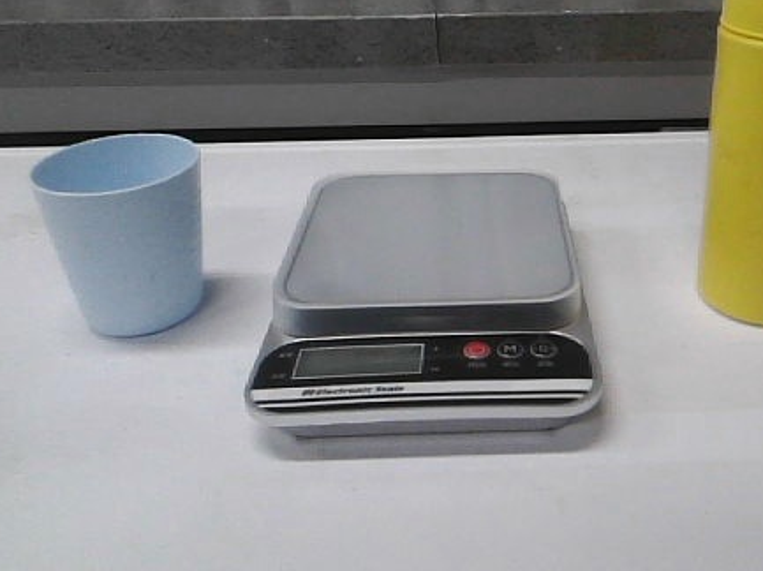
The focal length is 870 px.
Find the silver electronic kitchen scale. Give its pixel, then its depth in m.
(372, 335), 0.385 m
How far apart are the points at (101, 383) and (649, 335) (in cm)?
25.6
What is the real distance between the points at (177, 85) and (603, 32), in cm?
32.5
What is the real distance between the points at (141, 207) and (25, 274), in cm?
14.5
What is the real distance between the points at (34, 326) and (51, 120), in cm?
28.6
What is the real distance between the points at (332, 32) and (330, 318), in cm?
30.5
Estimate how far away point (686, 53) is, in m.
0.64
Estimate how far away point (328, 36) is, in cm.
62.9
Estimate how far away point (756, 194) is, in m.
0.40
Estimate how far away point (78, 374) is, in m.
0.40
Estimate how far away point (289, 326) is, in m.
0.39
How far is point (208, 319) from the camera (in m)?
0.44
